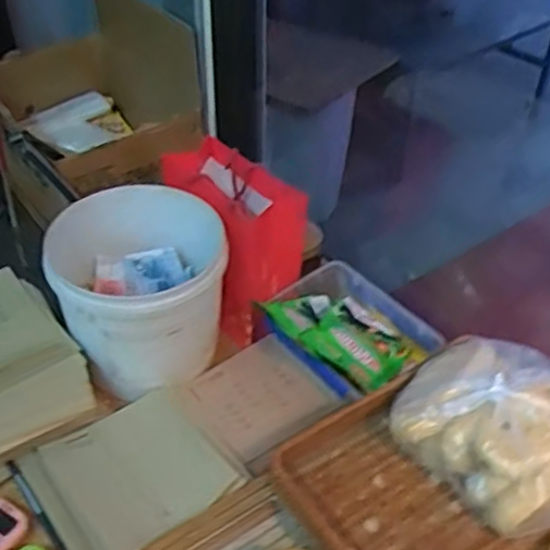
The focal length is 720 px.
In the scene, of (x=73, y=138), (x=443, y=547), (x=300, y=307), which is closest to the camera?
(x=443, y=547)

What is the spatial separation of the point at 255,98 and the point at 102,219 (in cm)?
40.4

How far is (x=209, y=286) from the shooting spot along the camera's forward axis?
2.739 ft

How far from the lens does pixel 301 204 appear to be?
86.8 cm

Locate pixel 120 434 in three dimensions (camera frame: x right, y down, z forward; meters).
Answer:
(-0.189, 0.194, 0.870)

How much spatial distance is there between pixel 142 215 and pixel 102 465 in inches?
12.73

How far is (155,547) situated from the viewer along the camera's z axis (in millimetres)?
722

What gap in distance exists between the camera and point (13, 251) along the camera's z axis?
125.9cm

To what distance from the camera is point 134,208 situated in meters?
0.94

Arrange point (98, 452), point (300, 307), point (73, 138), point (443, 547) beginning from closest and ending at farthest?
point (443, 547), point (98, 452), point (300, 307), point (73, 138)

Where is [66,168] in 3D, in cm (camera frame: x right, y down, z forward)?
(-30.5, -15.7, 104.0)

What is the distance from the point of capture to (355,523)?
0.74 metres

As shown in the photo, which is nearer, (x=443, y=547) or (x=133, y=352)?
(x=443, y=547)

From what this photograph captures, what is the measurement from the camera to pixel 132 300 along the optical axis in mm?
807

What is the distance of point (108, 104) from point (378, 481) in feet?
3.12

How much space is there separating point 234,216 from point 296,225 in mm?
80

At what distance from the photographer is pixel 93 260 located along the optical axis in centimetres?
96.5

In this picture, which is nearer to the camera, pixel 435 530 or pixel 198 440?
pixel 435 530

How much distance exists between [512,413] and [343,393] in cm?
22.5

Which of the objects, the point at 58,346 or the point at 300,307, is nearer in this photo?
the point at 58,346

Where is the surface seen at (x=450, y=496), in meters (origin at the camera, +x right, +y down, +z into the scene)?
(0.181, 0.229, 0.763)

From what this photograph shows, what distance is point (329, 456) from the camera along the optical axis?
2.598ft

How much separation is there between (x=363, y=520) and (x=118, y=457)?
0.964 feet
